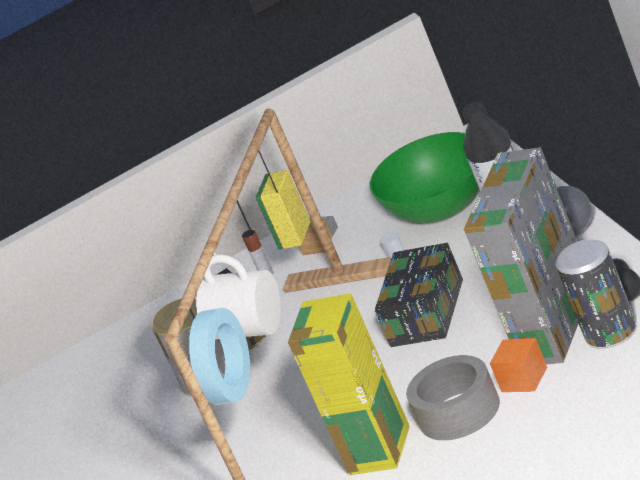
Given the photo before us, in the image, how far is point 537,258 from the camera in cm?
338.5

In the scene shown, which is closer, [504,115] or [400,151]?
[400,151]

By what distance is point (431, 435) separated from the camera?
11.120 feet

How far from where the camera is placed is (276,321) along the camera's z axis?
3.46m

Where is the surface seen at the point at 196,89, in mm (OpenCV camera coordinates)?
(-269, -328, 6148)

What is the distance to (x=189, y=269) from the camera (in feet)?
13.37

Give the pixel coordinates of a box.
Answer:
(524, 250)

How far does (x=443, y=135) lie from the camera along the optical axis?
3.85 meters

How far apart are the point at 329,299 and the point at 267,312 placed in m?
0.13

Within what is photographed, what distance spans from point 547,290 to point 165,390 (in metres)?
0.58

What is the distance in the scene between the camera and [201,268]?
11.030 feet

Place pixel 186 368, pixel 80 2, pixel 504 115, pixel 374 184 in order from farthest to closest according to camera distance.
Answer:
pixel 80 2
pixel 504 115
pixel 374 184
pixel 186 368

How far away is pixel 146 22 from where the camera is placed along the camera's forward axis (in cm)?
651.8

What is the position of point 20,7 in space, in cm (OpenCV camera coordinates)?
(-71.3, -55.3, 671.1)

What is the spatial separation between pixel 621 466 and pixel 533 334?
0.26 m

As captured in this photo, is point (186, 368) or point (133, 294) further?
point (133, 294)

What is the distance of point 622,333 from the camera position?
3.40 meters

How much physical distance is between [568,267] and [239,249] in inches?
33.03
